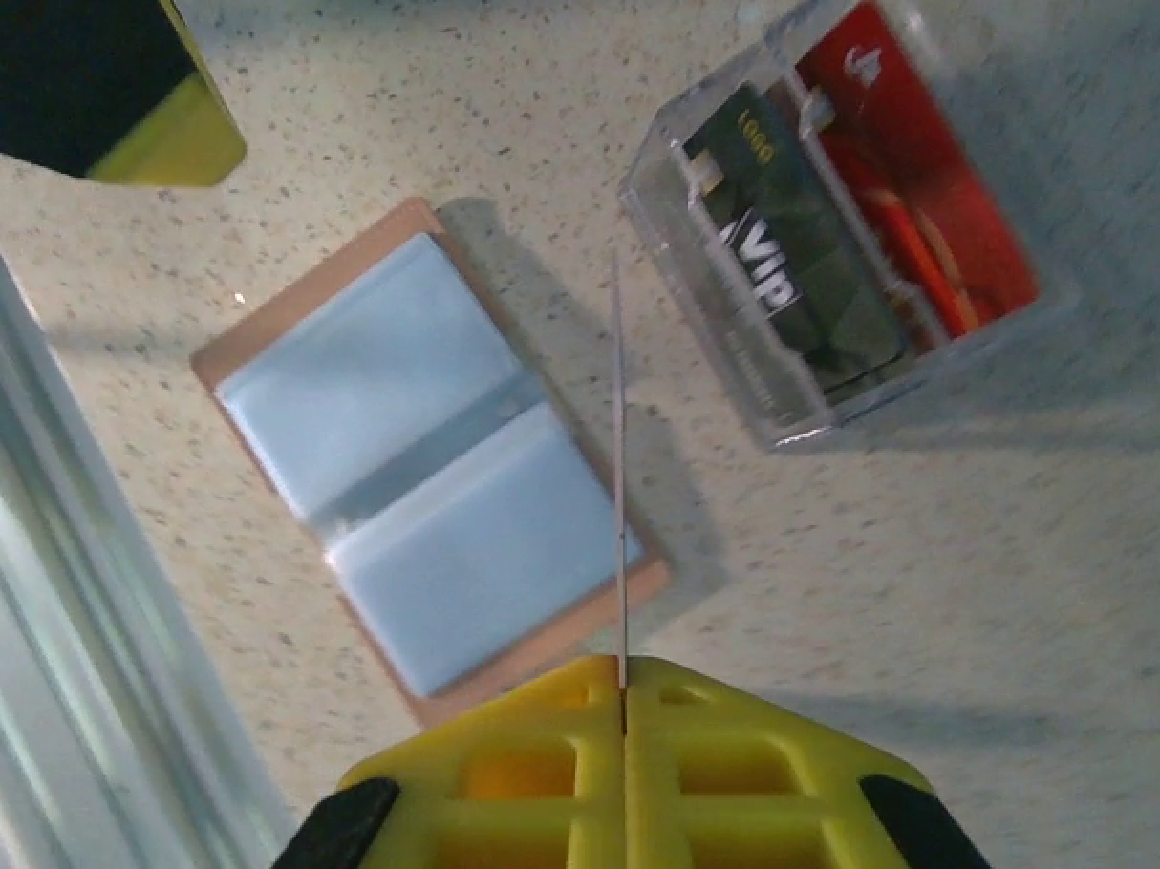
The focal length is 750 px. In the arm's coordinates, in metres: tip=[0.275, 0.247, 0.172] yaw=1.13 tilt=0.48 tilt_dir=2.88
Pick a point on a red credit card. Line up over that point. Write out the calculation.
Red credit card: at (885, 105)
Going straight down, the gripper lands at: (667, 525)
Error right in the image ≈ 0.060 m
Error up in the image ≈ 0.117 m
Image right, in the arm's axes = (cos(yaw), sin(yaw)) = (cos(1.13), sin(1.13)) = (0.427, 0.904)
Image up, in the arm's axes = (-sin(yaw), cos(yaw)) = (-0.904, 0.427)
Move = error right × image right + error up × image up = 0.060 × (0.427, 0.904) + 0.117 × (-0.904, 0.427) = (-0.080, 0.104) m
Goal = tip + move = (0.275, 0.247) + (-0.080, 0.104) = (0.195, 0.351) m
Length of the move = √((-0.080)² + 0.104²) = 0.131 m
Already lined up (within 0.02 m)? 0.131 ≥ 0.02, so no
